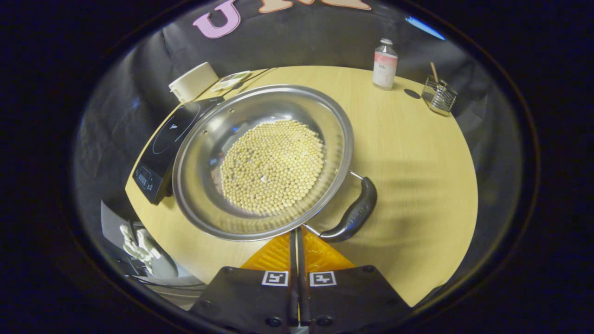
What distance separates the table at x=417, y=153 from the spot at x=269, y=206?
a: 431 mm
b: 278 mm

b

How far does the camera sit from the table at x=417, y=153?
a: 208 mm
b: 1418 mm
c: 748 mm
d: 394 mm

a

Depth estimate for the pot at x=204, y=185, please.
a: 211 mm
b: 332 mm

a

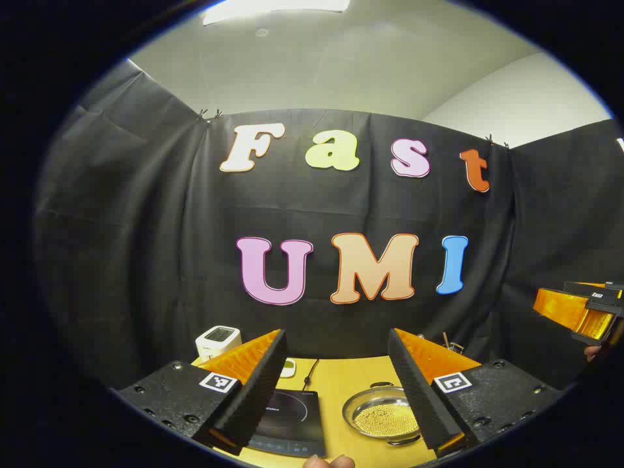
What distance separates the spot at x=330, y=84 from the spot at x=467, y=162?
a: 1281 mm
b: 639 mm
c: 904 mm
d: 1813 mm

a

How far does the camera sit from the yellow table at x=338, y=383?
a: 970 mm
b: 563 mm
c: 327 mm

b

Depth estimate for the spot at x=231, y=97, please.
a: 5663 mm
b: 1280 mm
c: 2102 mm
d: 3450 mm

b

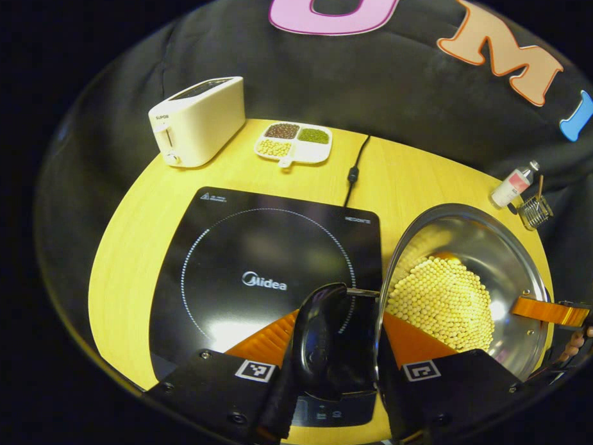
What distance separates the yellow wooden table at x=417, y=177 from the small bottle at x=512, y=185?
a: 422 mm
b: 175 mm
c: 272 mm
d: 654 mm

c

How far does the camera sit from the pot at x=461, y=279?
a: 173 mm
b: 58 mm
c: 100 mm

a

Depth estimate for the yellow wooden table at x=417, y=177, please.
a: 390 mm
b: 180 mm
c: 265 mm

a

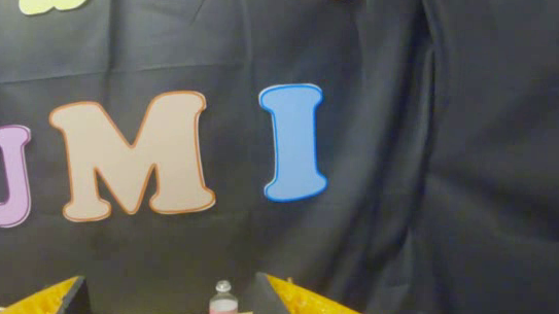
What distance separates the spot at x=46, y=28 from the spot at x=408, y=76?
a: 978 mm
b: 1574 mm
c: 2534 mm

a

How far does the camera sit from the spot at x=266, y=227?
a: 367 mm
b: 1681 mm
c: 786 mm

c

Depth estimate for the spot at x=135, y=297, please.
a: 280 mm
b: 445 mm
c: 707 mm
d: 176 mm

c

